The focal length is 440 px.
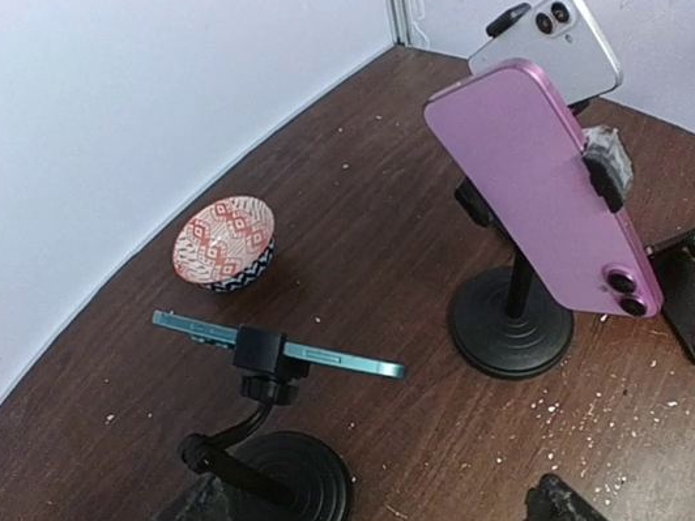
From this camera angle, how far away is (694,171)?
1.414 ft

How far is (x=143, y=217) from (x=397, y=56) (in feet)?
1.676

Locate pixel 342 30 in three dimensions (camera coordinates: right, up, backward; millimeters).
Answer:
(-12, 401, -697)

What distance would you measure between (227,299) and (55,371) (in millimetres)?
258

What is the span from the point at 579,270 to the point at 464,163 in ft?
0.262

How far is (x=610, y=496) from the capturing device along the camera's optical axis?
0.261m

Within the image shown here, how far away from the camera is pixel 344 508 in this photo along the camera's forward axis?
0.297 metres

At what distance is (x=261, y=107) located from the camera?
65.1cm

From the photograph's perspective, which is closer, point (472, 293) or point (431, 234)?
point (472, 293)

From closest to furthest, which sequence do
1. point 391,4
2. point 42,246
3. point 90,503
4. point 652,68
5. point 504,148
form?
point 504,148 → point 90,503 → point 42,246 → point 652,68 → point 391,4

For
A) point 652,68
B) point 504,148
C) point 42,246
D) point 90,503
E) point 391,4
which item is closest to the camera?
point 504,148

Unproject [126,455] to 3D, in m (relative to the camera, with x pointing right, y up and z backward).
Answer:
(-0.225, -0.192, -0.375)

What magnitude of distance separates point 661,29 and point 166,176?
741mm

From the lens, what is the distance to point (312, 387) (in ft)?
1.255

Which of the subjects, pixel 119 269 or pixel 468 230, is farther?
pixel 119 269

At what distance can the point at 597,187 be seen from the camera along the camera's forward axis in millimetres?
147

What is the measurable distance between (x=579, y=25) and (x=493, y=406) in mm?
290

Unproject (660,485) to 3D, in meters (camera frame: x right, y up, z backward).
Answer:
(0.244, -0.176, -0.252)

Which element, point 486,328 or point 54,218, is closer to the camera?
point 486,328

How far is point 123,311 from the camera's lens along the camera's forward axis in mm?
496

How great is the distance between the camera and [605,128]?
146mm

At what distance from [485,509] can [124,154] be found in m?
0.563

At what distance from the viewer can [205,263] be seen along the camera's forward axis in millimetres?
482
